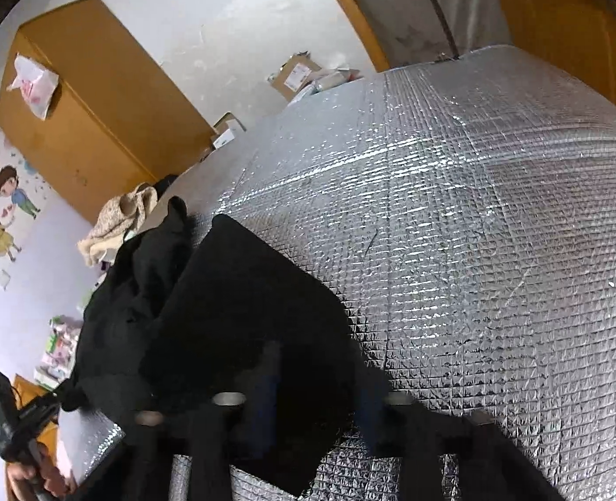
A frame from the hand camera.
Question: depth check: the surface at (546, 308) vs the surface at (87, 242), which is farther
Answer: surface at (87, 242)

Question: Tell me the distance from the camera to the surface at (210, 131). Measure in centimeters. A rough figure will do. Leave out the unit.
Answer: 140

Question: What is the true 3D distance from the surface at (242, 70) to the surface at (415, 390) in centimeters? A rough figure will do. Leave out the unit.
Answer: 146

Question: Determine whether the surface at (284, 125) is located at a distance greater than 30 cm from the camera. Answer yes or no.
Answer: yes

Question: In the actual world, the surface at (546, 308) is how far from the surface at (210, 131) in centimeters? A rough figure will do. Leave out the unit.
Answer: 165

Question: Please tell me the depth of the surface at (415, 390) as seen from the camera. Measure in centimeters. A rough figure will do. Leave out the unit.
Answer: 11

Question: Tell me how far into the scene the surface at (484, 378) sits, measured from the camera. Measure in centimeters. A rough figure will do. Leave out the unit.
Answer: 10

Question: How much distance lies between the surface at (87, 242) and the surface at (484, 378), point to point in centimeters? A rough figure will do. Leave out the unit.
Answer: 132

